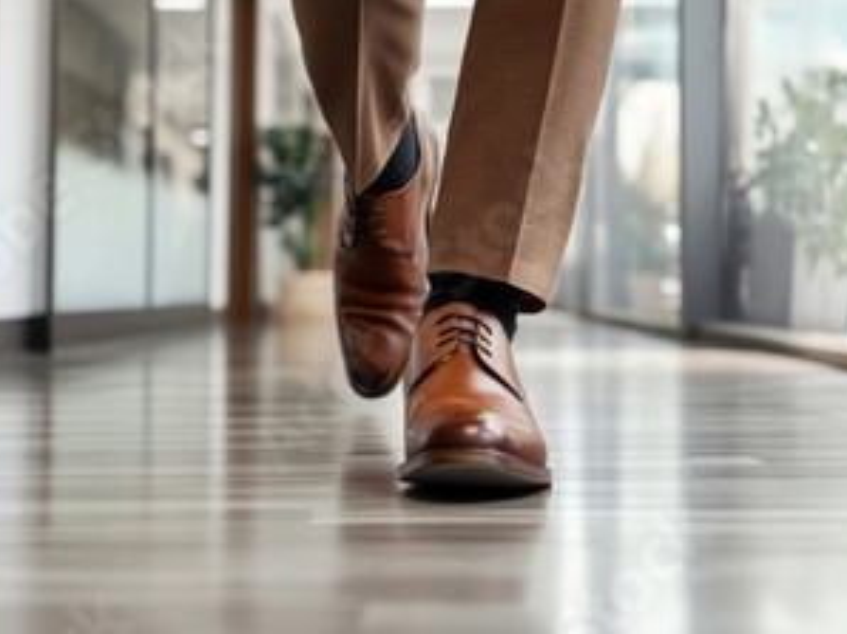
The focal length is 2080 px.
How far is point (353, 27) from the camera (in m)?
1.998
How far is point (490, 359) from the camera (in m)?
1.723
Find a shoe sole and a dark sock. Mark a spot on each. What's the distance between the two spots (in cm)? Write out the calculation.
Shoe sole: pixel (473, 470), depth: about 164.8 cm
Dark sock: pixel (478, 297), depth: about 174.6 cm
Difference in the image plane: about 13.5 cm
Depth difference = 174.6 - 164.8 = 9.8 cm
Total distance = sqrt(difference in the image plane^2 + depth difference^2) = sqrt(13.5^2 + 9.8^2) = 16.7 cm
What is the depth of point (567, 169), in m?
1.756
